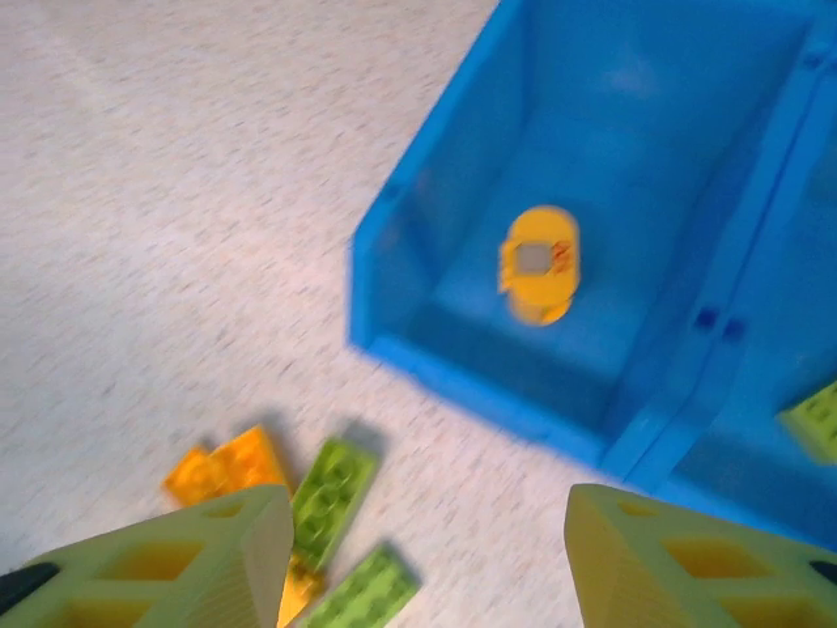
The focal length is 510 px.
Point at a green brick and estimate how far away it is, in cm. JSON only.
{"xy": [330, 496], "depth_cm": 28.7}
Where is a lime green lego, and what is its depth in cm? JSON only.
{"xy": [812, 421], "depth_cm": 26.3}
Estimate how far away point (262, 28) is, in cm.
43.8
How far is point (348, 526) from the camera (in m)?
0.295
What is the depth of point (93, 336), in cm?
36.4
